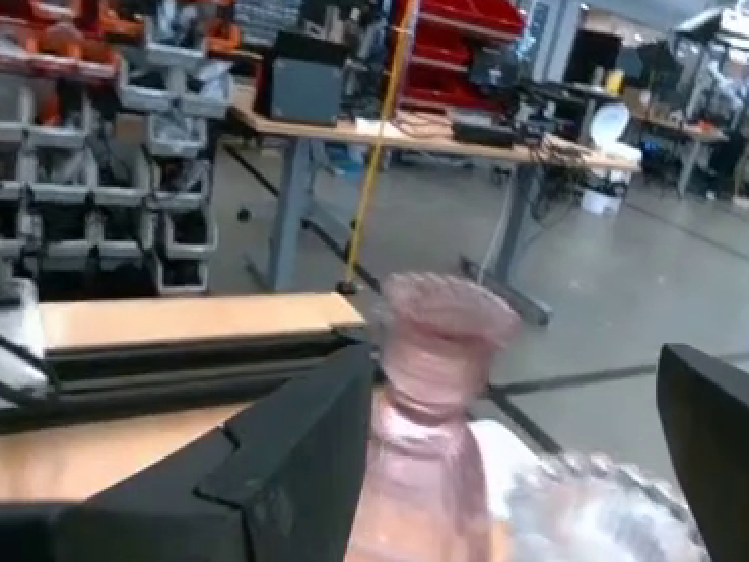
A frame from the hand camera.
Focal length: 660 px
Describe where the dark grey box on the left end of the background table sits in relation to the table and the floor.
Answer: The dark grey box is on top of the table, which stands on the floor.
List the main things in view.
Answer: In view are dark gripper fingers, a pinkish see-through vessel, a clear object with a scalloped edge, a table, a yellow pole, grey, orange and red bins, and assorted equipment.
To aim at the pink cup at (x=429, y=420), where should the TCP go, across and up or down?
Answer: left: 1.6 centimetres, then down: 5.6 centimetres
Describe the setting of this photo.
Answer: It looks like an indoor workshop or lab with a smooth grey floor, workbenches and storage bins.
